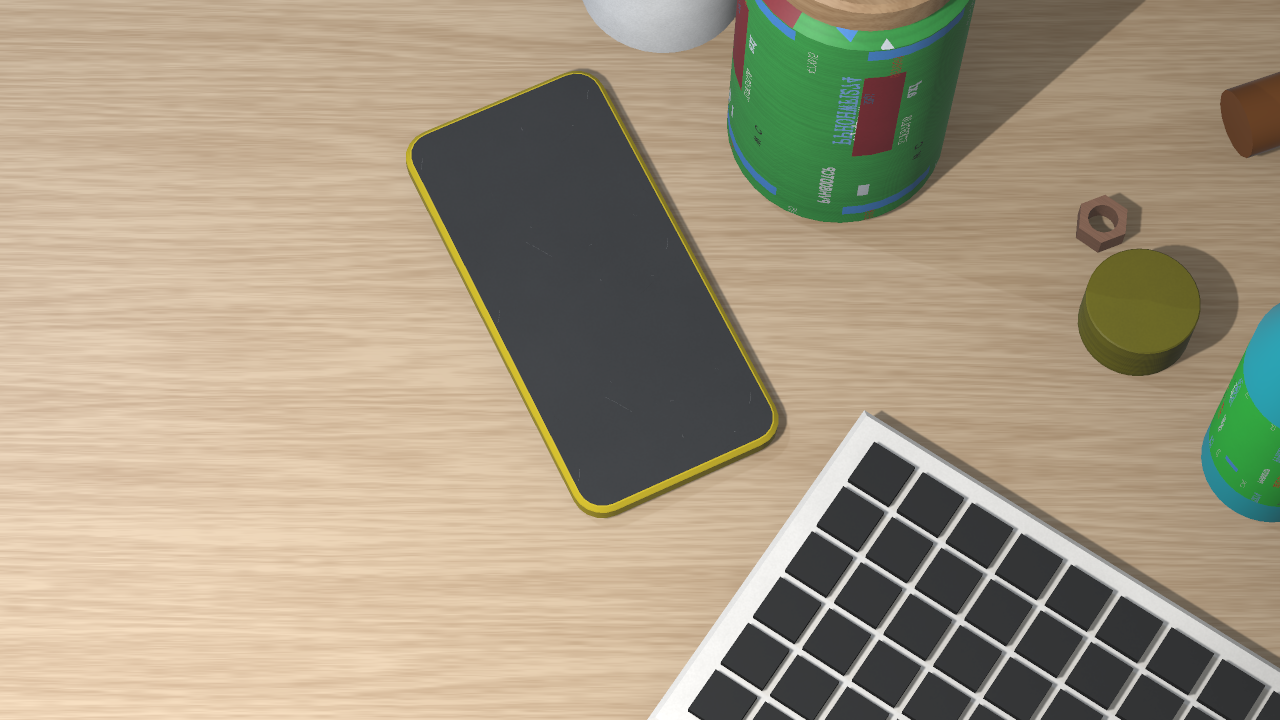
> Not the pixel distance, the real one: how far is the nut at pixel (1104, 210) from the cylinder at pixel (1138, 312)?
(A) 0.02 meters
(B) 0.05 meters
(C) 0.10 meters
(B)
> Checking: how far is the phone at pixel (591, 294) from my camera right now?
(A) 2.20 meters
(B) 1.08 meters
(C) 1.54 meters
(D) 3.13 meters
(B)
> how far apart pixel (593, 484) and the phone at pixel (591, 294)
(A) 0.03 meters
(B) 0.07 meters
(B)
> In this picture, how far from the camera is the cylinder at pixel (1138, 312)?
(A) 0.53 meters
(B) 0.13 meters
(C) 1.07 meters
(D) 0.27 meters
(C)
